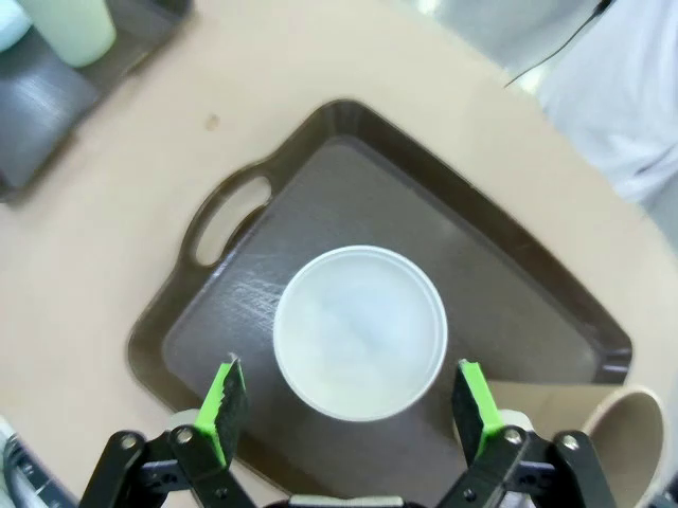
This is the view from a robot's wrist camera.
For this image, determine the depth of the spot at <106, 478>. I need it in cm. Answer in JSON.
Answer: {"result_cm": 6.6}
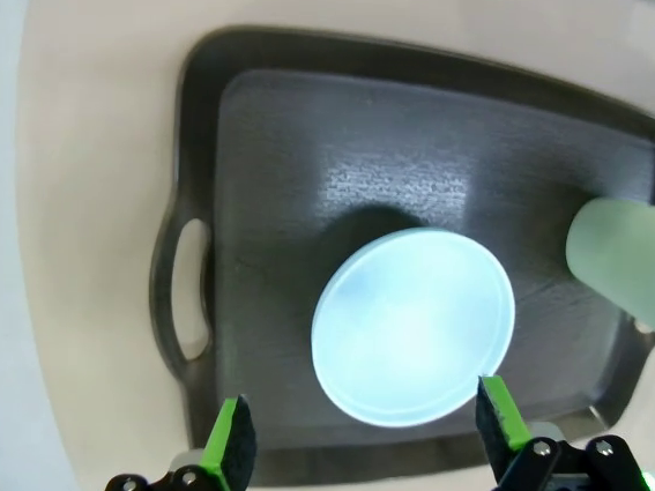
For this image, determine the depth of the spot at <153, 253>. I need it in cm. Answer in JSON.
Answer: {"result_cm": 22.4}
